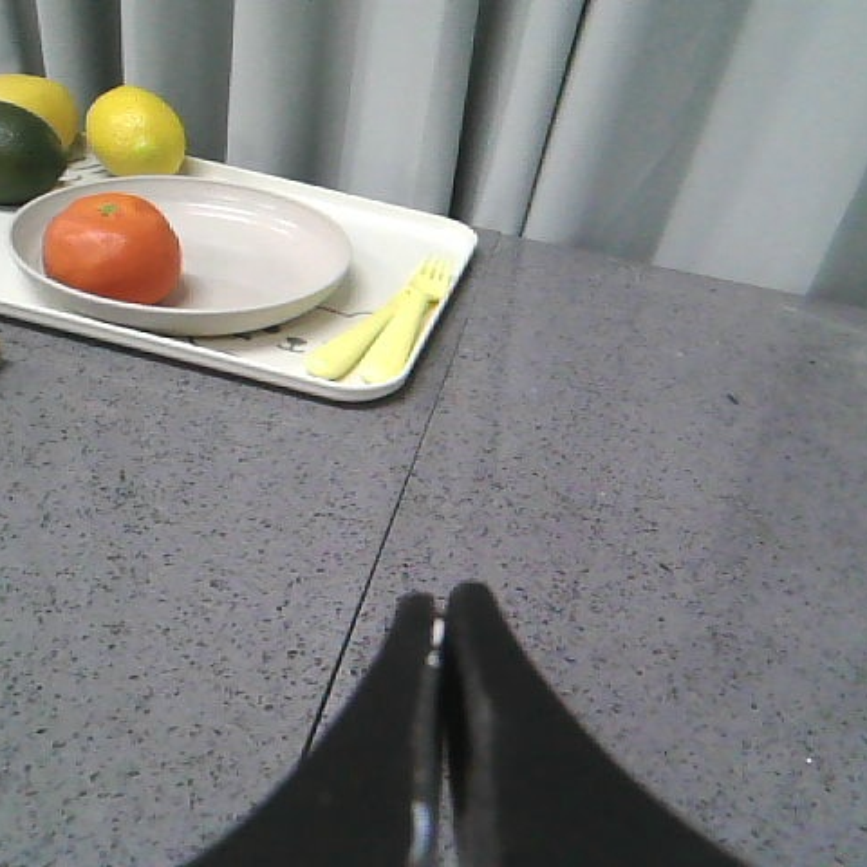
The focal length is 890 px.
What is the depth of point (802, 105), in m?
0.634
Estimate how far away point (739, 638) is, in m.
0.365
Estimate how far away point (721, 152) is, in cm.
67.2
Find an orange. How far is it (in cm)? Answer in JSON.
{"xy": [109, 244], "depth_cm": 46.5}
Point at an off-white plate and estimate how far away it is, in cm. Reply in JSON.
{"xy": [266, 257], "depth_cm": 59.6}
